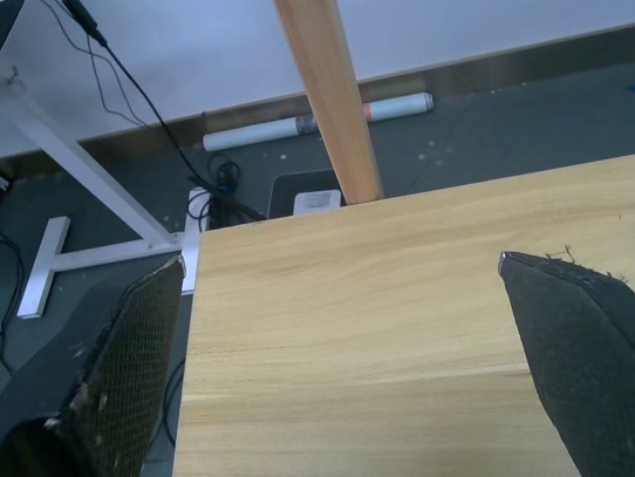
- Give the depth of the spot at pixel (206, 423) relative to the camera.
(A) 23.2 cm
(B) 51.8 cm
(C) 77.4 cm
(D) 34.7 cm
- (A)
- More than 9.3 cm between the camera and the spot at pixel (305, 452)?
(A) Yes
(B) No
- (A)
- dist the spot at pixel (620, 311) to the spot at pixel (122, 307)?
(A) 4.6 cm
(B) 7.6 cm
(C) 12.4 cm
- (B)
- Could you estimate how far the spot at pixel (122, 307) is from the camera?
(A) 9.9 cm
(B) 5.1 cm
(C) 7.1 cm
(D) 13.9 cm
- (C)
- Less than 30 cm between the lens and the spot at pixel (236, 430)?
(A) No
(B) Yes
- (B)
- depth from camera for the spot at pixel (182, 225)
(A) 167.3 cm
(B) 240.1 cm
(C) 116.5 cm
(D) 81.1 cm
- (C)
